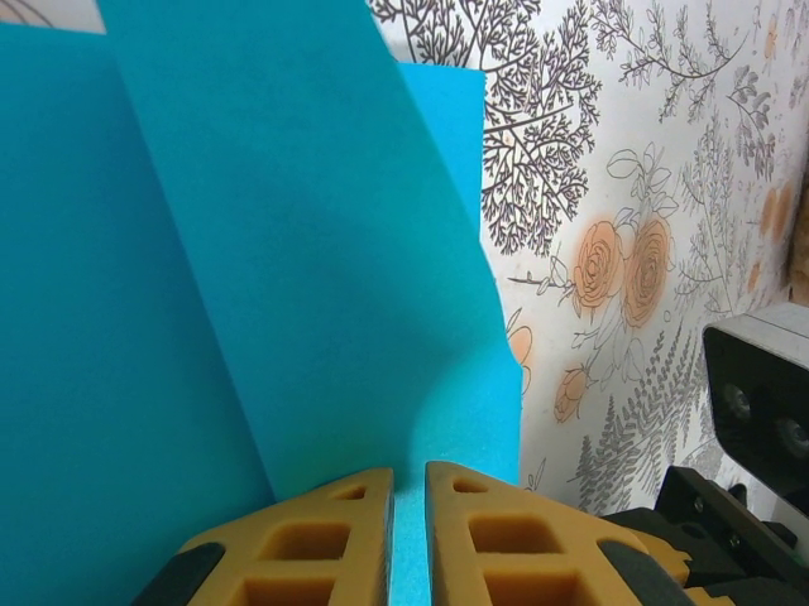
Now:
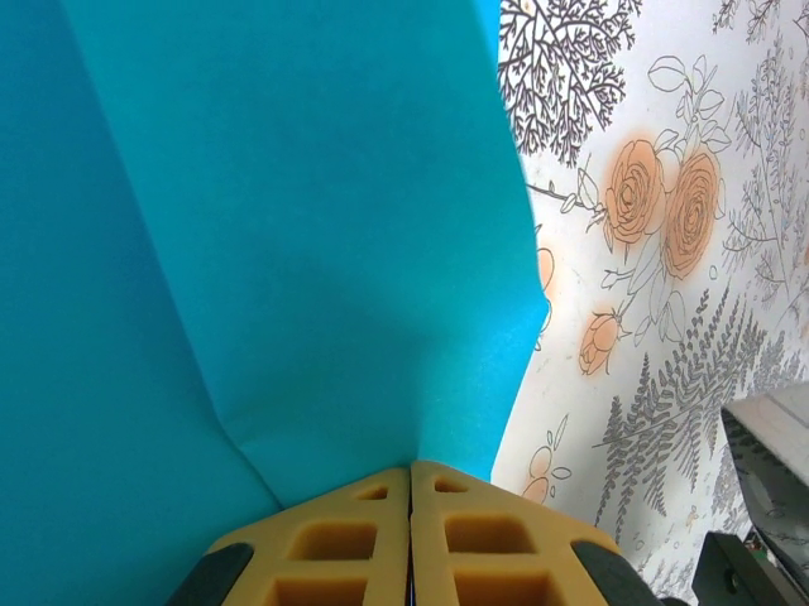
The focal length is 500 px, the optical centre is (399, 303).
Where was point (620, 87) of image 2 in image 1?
[583, 184]
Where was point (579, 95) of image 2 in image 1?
[550, 198]
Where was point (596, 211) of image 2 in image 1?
[566, 287]
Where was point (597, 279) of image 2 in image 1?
[567, 342]
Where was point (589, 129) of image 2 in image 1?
[559, 223]
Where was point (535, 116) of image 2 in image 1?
[515, 223]
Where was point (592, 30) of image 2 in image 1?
[559, 145]
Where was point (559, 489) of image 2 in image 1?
hidden
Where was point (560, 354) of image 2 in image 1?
[538, 409]
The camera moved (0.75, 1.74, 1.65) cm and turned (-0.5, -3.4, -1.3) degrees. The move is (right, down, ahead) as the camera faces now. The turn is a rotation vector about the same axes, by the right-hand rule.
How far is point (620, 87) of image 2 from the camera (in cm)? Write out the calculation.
Same point in image 1: (583, 184)
Lens distortion: small
With the camera's turn undone = (583, 184) rotated by (0.5, 3.4, 1.3) degrees = (621, 181)
Shift in y = 181 - 87 = 94 px
Pixels from centre = 181 - 303 = -122 px
Depth = (focal length * move down - pixels from centre * move ahead) / shift = (500 * 1.74 - (-122) * 1.65) / 94 = (870 - (-201.3)) / 94 = 1071.3 / 94 = 11.4 cm
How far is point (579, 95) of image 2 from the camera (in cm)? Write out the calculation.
Same point in image 1: (550, 198)
Lens distortion: small
With the camera's turn undone = (550, 198) rotated by (0.5, 3.4, 1.3) degrees = (586, 195)
Shift in y = 195 - 95 = 100 px
Pixels from centre = 195 - 303 = -108 px
Depth = (focal length * move down - pixels from centre * move ahead) / shift = (500 * 1.74 - (-108) * 1.65) / 100 = (870 - (-178.2)) / 100 = 1048.2 / 100 = 10.5 cm
